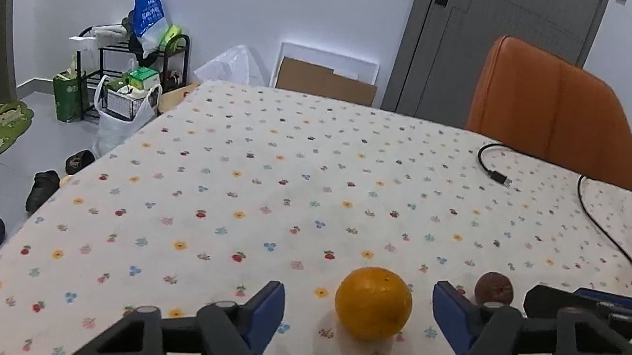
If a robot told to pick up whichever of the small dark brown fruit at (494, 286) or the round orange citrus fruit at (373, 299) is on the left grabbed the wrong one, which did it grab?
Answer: the small dark brown fruit
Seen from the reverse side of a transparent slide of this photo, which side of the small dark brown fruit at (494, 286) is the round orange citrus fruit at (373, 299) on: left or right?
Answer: right
